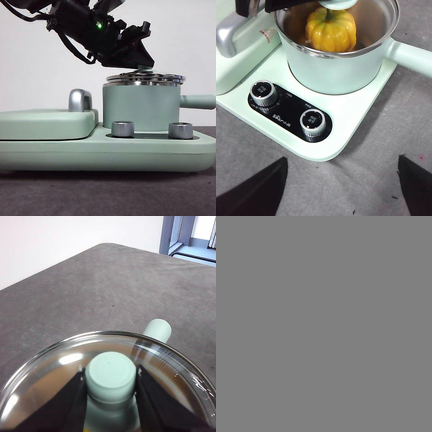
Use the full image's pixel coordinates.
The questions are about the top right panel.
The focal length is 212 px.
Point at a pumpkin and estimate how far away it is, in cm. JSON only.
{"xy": [330, 28], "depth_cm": 31.3}
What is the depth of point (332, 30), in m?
0.313
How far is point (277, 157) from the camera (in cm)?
32.8
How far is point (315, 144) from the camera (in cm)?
28.1
